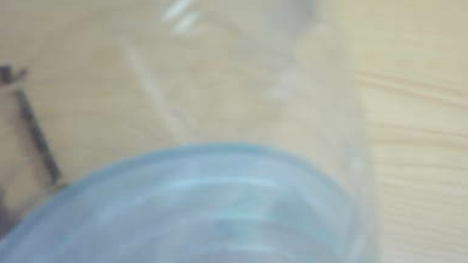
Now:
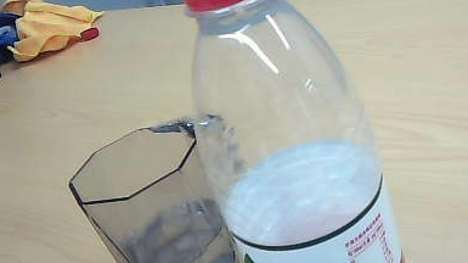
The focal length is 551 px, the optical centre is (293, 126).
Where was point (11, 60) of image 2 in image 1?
out of view
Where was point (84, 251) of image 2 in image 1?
out of view
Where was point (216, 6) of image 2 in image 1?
moved
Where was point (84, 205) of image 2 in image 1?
out of view
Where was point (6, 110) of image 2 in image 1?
out of view
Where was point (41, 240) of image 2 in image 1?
out of view
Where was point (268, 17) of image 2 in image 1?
moved
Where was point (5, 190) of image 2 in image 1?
out of view
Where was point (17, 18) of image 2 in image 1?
out of view
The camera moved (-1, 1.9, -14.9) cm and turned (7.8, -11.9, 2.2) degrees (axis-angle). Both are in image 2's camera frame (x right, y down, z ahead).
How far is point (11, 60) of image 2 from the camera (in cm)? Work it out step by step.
Same point in image 1: out of view, so can't triangulate
Depth ≈ 102.2 cm
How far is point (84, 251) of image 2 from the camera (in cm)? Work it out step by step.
Same point in image 1: out of view, so can't triangulate
Depth ≈ 44.8 cm
